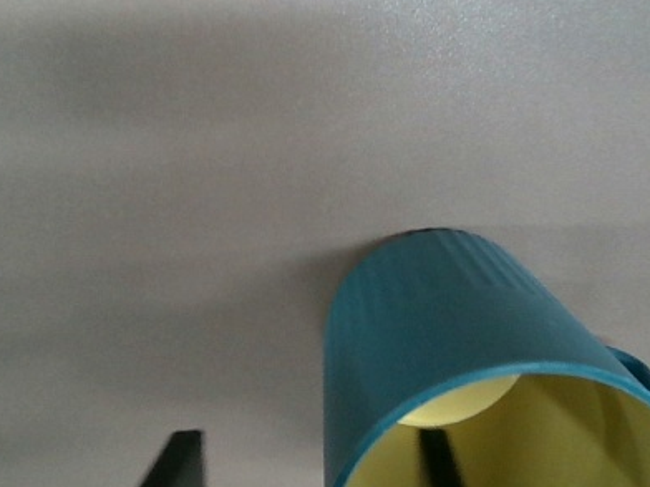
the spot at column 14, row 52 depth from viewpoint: 18.5 centimeters
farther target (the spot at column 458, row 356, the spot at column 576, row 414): the spot at column 576, row 414
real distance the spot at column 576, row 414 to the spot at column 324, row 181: 10.1 centimeters
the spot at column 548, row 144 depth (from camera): 19.9 centimeters
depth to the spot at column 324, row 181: 20.0 centimeters
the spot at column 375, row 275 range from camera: 18.9 centimeters
